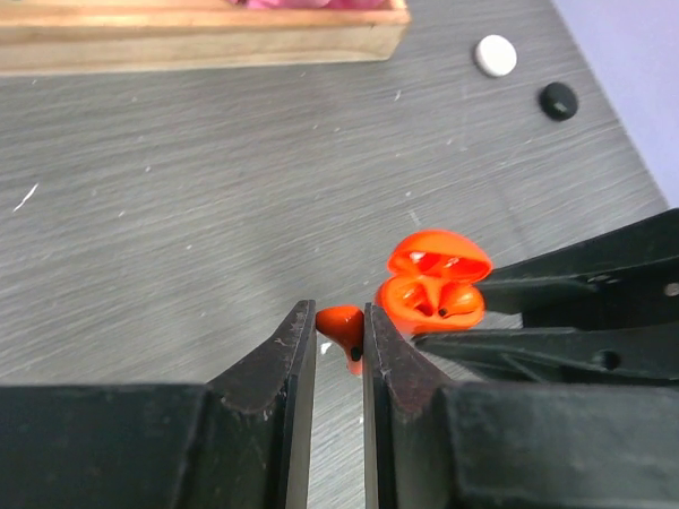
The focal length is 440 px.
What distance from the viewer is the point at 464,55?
51.8cm

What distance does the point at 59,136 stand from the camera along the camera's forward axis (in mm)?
329

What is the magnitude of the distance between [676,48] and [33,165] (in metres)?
0.71

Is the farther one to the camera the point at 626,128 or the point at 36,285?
the point at 626,128

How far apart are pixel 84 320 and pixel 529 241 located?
1.348 feet

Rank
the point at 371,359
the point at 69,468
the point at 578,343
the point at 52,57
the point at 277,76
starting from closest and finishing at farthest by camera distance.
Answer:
1. the point at 69,468
2. the point at 371,359
3. the point at 578,343
4. the point at 52,57
5. the point at 277,76

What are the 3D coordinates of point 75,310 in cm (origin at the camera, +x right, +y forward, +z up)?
(-17.8, 29.7, -3.8)

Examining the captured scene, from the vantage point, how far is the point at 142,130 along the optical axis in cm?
35.3

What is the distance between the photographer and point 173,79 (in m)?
0.38

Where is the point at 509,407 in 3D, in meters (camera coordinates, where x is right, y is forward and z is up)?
(0.013, 0.033, -0.012)

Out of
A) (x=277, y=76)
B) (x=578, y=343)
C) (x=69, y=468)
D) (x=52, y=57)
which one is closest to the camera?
(x=69, y=468)

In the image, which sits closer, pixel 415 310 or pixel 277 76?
pixel 415 310

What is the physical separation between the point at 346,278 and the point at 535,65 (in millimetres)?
403

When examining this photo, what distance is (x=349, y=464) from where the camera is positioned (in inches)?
12.92

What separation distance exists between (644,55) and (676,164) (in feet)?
0.49

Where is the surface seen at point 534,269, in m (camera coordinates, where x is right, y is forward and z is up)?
(0.091, 0.205, -0.007)

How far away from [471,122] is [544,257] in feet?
1.05

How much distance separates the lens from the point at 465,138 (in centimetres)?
47.6

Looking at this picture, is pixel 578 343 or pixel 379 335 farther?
pixel 578 343

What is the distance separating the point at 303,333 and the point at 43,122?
32.3cm

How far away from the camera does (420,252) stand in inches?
7.48

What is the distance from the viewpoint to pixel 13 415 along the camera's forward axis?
3.3 cm

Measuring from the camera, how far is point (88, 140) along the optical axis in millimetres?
335
